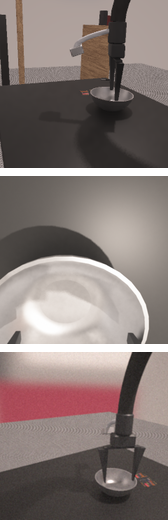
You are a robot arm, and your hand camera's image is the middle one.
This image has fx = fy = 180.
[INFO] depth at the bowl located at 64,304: 19 cm.
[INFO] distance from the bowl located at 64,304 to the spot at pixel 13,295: 5 cm.
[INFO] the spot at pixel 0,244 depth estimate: 16 cm.
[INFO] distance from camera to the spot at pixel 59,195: 15 cm.
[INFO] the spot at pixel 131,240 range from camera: 17 cm.
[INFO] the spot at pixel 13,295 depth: 16 cm.
